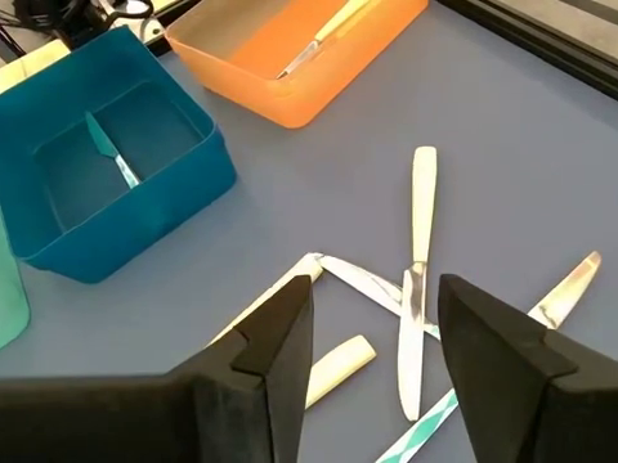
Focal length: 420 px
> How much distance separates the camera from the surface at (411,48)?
Around 441 millimeters.
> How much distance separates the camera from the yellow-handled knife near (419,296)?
Around 290 millimeters.
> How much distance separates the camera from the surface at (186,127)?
Around 461 millimeters.
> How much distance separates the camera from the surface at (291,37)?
Around 502 millimeters.
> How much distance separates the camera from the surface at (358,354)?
Around 275 millimeters.
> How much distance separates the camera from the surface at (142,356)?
Around 329 millimeters.
